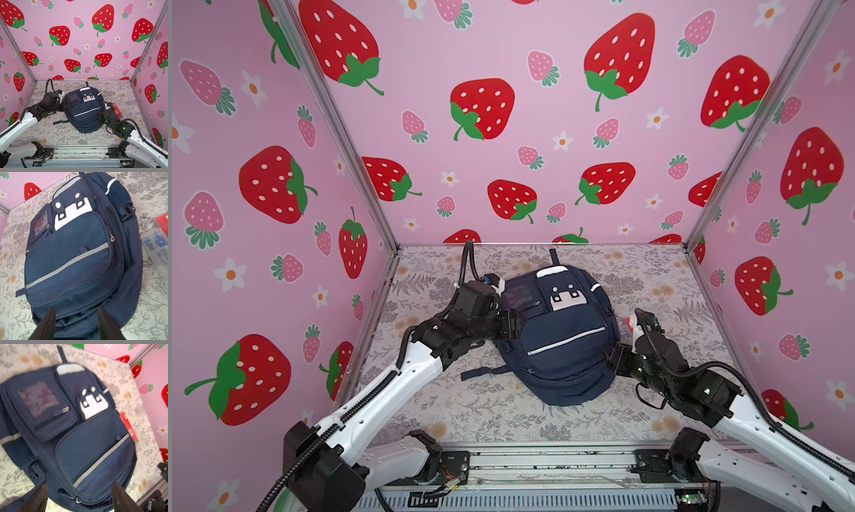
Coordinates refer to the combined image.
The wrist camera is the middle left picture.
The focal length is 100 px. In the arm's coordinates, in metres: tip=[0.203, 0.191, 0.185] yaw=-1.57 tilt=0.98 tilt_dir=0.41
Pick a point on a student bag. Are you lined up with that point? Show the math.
Student bag: pixel (74, 265)
Where the gripper would land if lowered vertically: (112, 305)
Error right in the image ~ -0.043 m
Error up in the image ~ 0.072 m
Image right, in the arm's axes = (cos(yaw), sin(yaw)) = (cos(-1.57), sin(-1.57)) = (0.001, -1.000)
Image up, in the arm's axes = (-sin(yaw), cos(yaw)) = (1.000, 0.001)
Move = error right * image right + error up * image up = -0.043 * (0.001, -1.000) + 0.072 * (1.000, 0.001) = (0.072, 0.043) m
Goal = tip + move = (0.203, 0.191) + (0.072, 0.043) = (0.275, 0.234) m
Length of the move = sqrt(0.072**2 + 0.043**2) = 0.084 m
Lined up (within 0.02 m)? 0.084 >= 0.02, so no
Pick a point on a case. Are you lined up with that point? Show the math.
Case: pixel (162, 256)
Where the gripper would land if lowered vertically: (112, 305)
Error right in the image ~ 0.118 m
Error up in the image ~ 0.092 m
Image right, in the arm's axes = (cos(yaw), sin(yaw)) = (cos(-1.57), sin(-1.57)) = (0.001, -1.000)
Image up, in the arm's axes = (-sin(yaw), cos(yaw)) = (1.000, 0.001)
Move = error right * image right + error up * image up = 0.118 * (0.001, -1.000) + 0.092 * (1.000, 0.001) = (0.092, -0.118) m
Goal = tip + move = (0.203, 0.191) + (0.092, -0.118) = (0.295, 0.073) m
Length of the move = sqrt(0.092**2 + (-0.118)**2) = 0.150 m
Lined up (within 0.02 m)? 0.150 >= 0.02, so no
